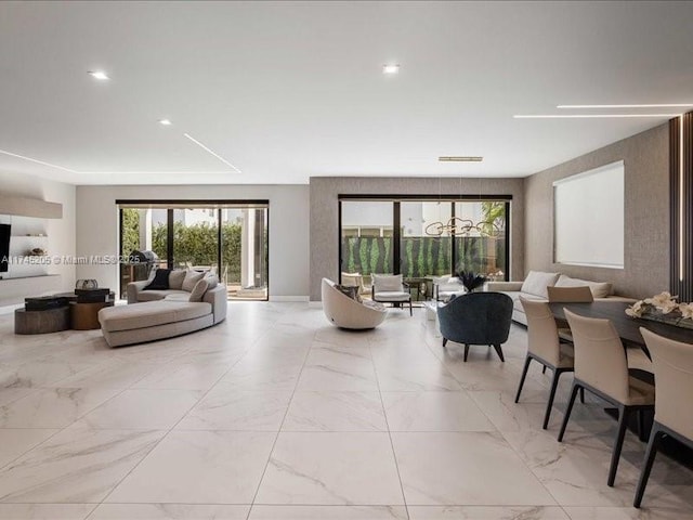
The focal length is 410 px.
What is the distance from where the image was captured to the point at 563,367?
9.93ft

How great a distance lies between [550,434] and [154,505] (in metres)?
2.52

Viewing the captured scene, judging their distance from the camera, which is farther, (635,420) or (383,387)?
(383,387)

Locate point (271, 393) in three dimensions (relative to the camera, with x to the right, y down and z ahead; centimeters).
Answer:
(-67, 118, 365)

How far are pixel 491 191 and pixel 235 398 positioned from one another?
7.29 m

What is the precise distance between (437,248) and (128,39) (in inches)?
286

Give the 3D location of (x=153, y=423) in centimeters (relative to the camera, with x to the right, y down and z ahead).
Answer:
(-142, 120, 302)

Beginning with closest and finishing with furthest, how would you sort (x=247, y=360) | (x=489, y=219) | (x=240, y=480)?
(x=240, y=480), (x=247, y=360), (x=489, y=219)

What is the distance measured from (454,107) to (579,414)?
3254 millimetres

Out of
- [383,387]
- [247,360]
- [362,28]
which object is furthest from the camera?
[247,360]

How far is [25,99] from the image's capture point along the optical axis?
4.37 metres

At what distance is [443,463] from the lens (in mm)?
2475

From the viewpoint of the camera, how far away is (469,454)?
2.58m

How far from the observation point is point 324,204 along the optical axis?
29.1 feet

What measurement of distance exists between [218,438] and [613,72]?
438 cm

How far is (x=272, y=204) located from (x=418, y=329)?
5107mm

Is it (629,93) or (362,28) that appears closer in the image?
(362,28)

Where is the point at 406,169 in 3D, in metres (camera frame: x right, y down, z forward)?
(1.18, -1.77, 8.05)

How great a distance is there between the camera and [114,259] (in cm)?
1002

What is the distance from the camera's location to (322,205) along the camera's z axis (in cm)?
887

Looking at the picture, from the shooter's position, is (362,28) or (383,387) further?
(383,387)

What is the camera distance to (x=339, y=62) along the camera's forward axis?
3.47 metres

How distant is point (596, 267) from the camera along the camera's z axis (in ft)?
21.4
